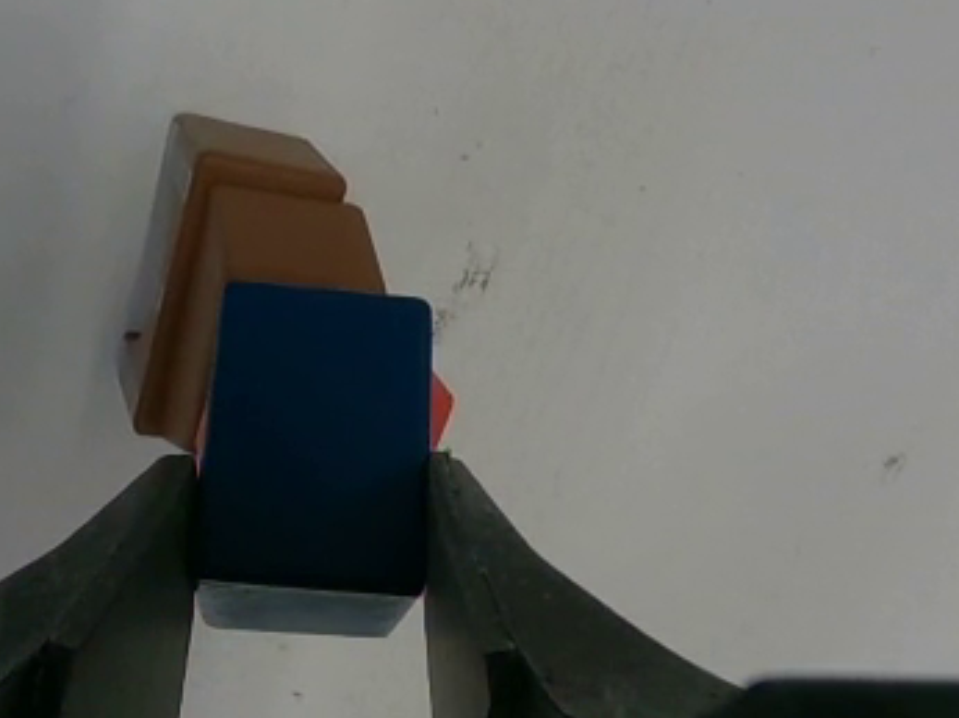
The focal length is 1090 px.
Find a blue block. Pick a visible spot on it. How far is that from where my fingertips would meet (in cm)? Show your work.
Where the fingertips would meet: pixel (308, 481), depth ≈ 14.9 cm
Blue block: pixel (317, 444), depth ≈ 14.1 cm
Forward = object depth - fingertip depth = 14.1 - 14.9 = -0.8 cm
Right of the fingertips ≈ 0.1 cm
Down from the fingertips ≈ -0.6 cm
Distance = √(forward² + right² + down²) = √((-0.8)² + 0.1² + (-0.6)²) = 1.0 cm
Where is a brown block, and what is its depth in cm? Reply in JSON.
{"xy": [261, 237], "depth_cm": 19.0}
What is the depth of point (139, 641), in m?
0.105
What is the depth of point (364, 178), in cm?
23.9
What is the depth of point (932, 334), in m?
0.315
